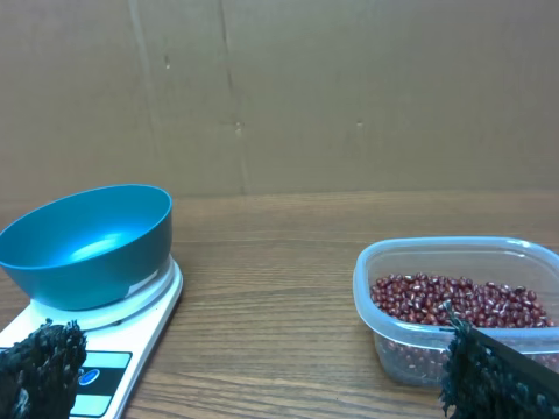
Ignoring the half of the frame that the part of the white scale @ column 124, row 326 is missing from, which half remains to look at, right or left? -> Left.
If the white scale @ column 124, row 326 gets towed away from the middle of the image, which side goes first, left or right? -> Left.
